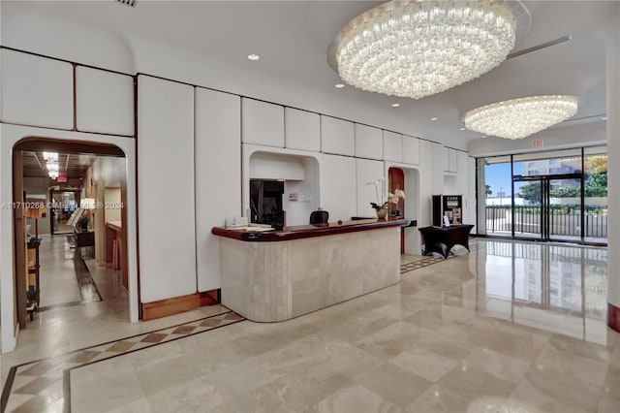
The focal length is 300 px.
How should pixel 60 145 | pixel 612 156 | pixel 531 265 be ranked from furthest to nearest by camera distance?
pixel 531 265 → pixel 60 145 → pixel 612 156

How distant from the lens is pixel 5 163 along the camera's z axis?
315cm

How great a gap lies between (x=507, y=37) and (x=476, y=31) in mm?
450

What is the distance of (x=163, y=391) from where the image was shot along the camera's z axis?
8.13ft

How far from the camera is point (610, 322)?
3.60m

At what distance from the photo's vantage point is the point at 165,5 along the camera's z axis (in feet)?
10.9

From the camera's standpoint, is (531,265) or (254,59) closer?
(254,59)

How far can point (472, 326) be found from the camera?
12.0 feet

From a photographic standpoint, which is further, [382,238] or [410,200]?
[410,200]

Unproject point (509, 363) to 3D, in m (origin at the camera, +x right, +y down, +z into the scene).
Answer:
(1.84, 1.45, 2.81)

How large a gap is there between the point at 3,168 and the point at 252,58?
3.26 m

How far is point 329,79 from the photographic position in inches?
212

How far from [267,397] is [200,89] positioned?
13.2 ft

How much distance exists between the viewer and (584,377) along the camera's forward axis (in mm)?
2580

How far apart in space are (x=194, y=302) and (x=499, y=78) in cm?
616

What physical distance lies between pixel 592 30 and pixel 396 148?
422 cm

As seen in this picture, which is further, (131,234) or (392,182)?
(392,182)

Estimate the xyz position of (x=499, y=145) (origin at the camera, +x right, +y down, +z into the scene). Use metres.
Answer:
(6.80, -2.18, 10.93)

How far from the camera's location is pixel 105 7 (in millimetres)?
3332

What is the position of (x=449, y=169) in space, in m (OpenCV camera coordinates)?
(4.62, -1.24, 10.10)

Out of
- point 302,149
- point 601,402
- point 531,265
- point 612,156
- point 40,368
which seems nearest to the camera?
point 601,402

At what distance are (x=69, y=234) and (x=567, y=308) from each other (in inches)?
716

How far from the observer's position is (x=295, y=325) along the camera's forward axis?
12.3ft
